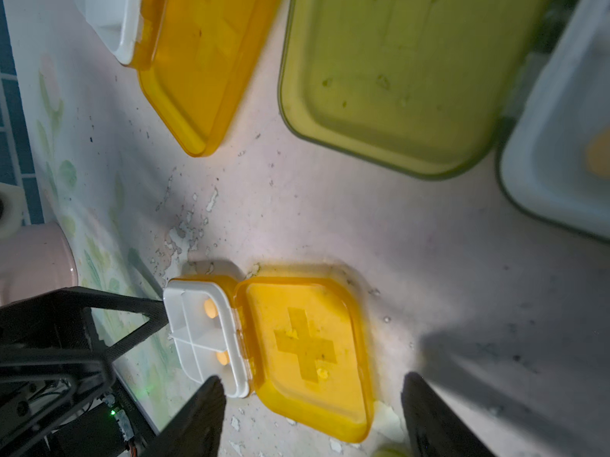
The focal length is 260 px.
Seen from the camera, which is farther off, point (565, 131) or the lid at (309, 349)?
That would be the lid at (309, 349).
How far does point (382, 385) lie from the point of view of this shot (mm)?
Around 111 mm.
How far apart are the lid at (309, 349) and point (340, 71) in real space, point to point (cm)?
roughly 11.5 cm
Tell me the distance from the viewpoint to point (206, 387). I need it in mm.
Approximately 84 mm.
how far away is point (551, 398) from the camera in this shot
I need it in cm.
7.8 cm.
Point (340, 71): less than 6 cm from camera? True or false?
False
